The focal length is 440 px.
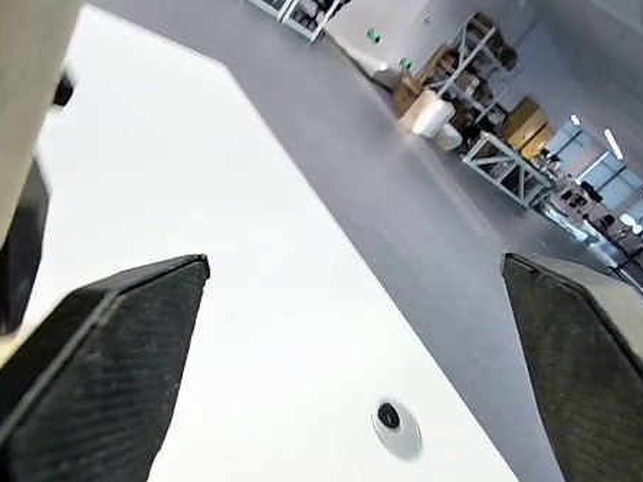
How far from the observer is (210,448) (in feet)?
0.92

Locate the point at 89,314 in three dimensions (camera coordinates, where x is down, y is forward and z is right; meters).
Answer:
(0.011, 0.069, -0.035)

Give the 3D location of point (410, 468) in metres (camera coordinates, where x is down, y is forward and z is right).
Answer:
(0.192, 0.367, 0.076)

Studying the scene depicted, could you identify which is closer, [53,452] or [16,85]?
[53,452]

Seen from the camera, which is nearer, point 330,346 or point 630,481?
point 630,481

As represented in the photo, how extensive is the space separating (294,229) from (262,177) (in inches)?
3.86

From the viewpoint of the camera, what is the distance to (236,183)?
541mm

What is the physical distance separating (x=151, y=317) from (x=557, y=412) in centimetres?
7.5

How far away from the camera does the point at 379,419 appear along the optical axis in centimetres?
38.8

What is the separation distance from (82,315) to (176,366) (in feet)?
0.09

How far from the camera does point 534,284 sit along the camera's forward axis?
86 mm

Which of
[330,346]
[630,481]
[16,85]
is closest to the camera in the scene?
[630,481]

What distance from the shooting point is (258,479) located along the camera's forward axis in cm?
28.3

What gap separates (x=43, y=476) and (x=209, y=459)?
0.801ft

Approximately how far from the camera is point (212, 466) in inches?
10.68

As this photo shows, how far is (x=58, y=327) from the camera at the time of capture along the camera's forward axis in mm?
67

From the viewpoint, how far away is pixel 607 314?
64 millimetres

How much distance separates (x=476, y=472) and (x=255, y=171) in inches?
17.11

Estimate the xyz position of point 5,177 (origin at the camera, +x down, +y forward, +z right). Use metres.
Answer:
(-0.013, 0.093, -0.064)

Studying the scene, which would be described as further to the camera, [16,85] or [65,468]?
[16,85]

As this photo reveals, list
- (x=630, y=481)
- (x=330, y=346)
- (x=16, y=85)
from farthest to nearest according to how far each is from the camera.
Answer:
1. (x=330, y=346)
2. (x=16, y=85)
3. (x=630, y=481)

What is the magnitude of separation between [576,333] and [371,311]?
448 mm

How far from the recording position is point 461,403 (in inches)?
18.99
